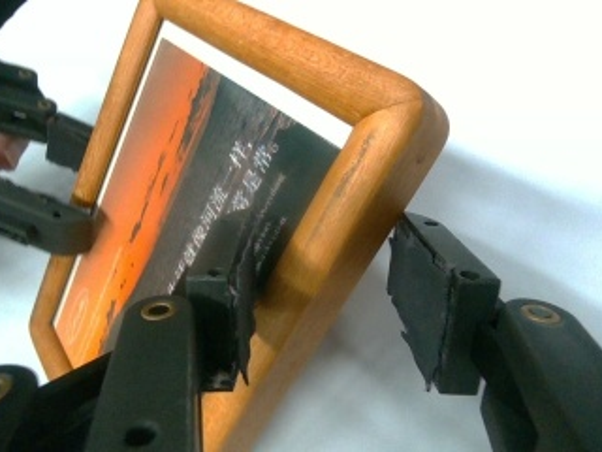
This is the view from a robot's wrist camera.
* **lens-to-surface at 403,289 distance:** 4 inches
* **the surface at 443,189 depth estimate:** 7 inches
* **depth reading for the surface at 339,29:** 9 inches
* **nearer of the surface at 493,25 and the surface at 219,170:** the surface at 219,170
* **the surface at 32,355 camera depth:** 8 inches
* **the surface at 264,140 distance to camera:** 4 inches
* **true distance the surface at 264,140 to the surface at 339,29:** 6 inches
